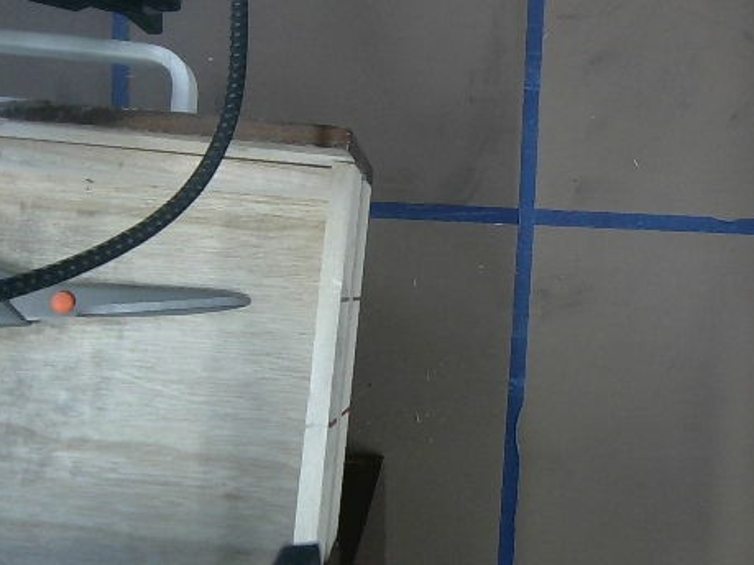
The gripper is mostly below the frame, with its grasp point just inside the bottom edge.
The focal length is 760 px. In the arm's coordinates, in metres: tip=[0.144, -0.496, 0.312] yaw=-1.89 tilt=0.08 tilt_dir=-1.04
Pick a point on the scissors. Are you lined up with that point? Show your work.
Scissors: at (68, 299)
Where the gripper would land: (491, 348)
Offset right in the image ~ -0.196 m
Offset up in the image ~ 0.045 m
Image right, in the arm's axes = (cos(yaw), sin(yaw)) = (cos(-1.89), sin(-1.89)) = (-0.314, -0.949)
Image up, in the arm's axes = (-sin(yaw), cos(yaw)) = (0.949, -0.314)
Move = offset right * image right + offset up * image up = -0.196 * (-0.314, -0.949) + 0.045 * (0.949, -0.314) = (0.104, 0.172) m
New position = tip + move = (0.144, -0.496) + (0.104, 0.172) = (0.248, -0.324) m
Distance to move = sqrt(0.104**2 + 0.172**2) = 0.201 m
Lined up (within 0.02 m)? 0.201 >= 0.02, so no
